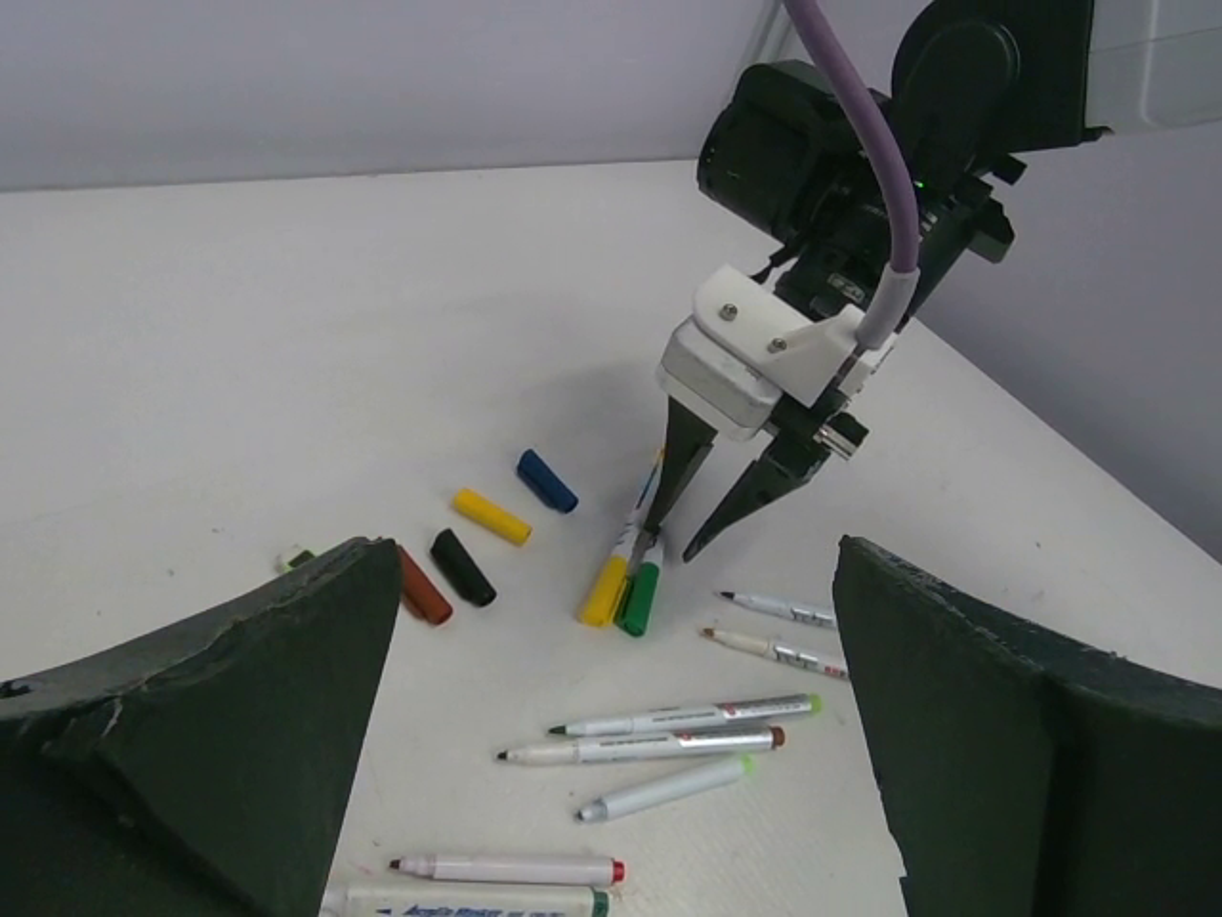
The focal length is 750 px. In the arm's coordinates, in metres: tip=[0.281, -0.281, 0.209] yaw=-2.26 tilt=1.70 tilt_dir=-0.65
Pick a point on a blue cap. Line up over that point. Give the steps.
Blue cap: pixel (537, 476)
Going straight down, the gripper lands at: (460, 871)
Error right in the image ≈ 0.009 m
Error up in the image ≈ 0.199 m
Image right, in the arm's axes = (cos(yaw), sin(yaw)) = (cos(-2.26), sin(-2.26)) = (-0.636, -0.772)
Image up, in the arm's axes = (-sin(yaw), cos(yaw)) = (0.772, -0.636)
Move = error right · image right + error up · image up = 0.009 · (-0.636, -0.772) + 0.199 · (0.772, -0.636) = (0.148, -0.134) m
Target = tip + move = (0.281, -0.281) + (0.148, -0.134) = (0.429, -0.415) m
Length of the move = √(0.148² + (-0.134)²) = 0.200 m
Lined up already (within 0.02 m)? 0.200 ≥ 0.02, so no
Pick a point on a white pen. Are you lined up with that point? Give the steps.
White pen: pixel (770, 736)
Going straight down, the gripper lands at: (460, 871)
Error right in the image ≈ 0.130 m
Error up in the image ≈ 0.071 m
Image right, in the arm's axes = (cos(yaw), sin(yaw)) = (cos(-2.26), sin(-2.26)) = (-0.636, -0.772)
Image up, in the arm's axes = (-sin(yaw), cos(yaw)) = (0.772, -0.636)
Move = error right · image right + error up · image up = 0.130 · (-0.636, -0.772) + 0.071 · (0.772, -0.636) = (-0.028, -0.146) m
Target = tip + move = (0.281, -0.281) + (-0.028, -0.146) = (0.253, -0.427) m
Length of the move = √((-0.028)² + (-0.146)²) = 0.149 m
Lined up (within 0.02 m)? 0.149 ≥ 0.02, so no
